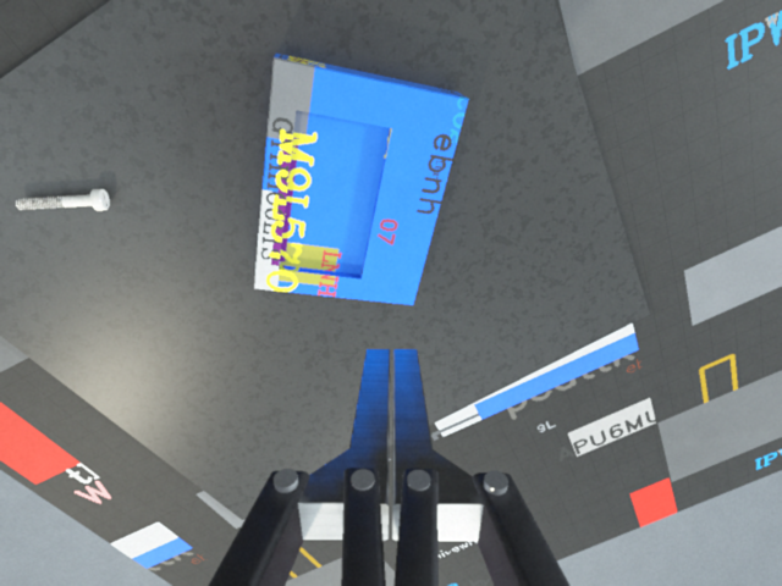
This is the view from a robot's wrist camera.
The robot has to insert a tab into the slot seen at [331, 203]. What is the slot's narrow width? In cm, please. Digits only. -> 3.3
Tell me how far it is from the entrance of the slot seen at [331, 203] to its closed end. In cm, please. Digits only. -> 0.4
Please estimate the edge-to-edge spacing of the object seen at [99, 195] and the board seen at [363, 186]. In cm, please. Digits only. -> 5.5
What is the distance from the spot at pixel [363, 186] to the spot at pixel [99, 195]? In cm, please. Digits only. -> 9.4
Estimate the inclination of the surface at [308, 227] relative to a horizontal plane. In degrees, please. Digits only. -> 0
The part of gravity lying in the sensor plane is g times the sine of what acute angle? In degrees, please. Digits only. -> 32
